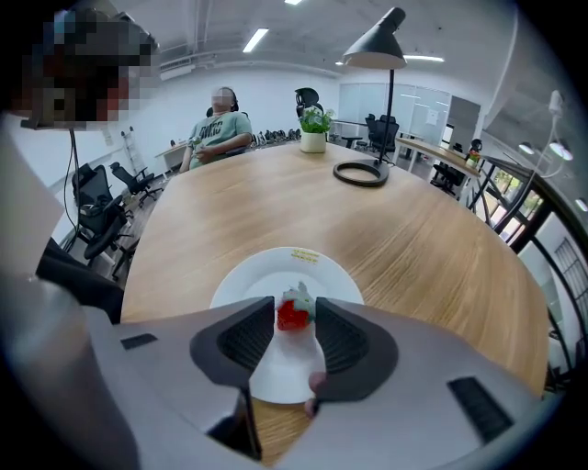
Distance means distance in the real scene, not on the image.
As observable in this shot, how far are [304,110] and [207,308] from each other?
669 millimetres

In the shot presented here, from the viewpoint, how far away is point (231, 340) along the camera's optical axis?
0.06 meters

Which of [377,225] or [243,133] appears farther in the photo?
[243,133]

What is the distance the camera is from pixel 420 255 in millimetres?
162

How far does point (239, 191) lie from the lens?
0.31 m

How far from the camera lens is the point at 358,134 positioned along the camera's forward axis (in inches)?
145.42

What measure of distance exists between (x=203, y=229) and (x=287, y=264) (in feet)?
0.57

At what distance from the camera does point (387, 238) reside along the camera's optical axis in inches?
7.50

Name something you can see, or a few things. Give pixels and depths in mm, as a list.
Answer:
- red strawberry (292, 318): 101 mm
- plate (277, 269): 156 mm

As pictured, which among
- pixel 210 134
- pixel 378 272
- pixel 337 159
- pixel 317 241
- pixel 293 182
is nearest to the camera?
pixel 378 272

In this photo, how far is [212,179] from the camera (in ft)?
1.25

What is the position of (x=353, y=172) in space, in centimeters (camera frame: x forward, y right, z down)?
(36.6, 16.7, -17.4)

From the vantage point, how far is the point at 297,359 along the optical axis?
93 mm

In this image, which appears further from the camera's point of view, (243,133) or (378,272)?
(243,133)

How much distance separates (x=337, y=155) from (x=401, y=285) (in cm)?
50.5

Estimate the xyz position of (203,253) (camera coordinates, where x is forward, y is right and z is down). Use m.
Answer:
(0.182, -0.138, 0.033)

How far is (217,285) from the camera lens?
5.85 inches

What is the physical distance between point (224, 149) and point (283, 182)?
822mm
